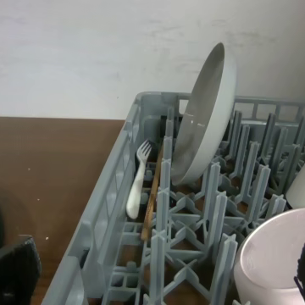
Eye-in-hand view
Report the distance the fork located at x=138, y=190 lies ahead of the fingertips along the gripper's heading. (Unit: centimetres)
22.7

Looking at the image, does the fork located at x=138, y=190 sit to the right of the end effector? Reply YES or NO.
NO

